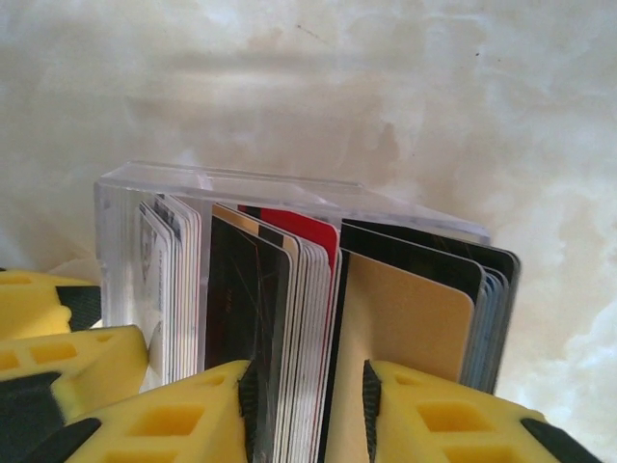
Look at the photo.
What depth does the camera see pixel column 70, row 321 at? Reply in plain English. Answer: Maybe 146 millimeters.
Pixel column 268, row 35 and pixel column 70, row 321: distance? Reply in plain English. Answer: Just about 131 millimeters.
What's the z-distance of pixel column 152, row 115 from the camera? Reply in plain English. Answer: 143 millimeters or so.
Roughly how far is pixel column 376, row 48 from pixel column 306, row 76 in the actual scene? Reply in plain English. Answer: Around 27 millimeters, point to point.
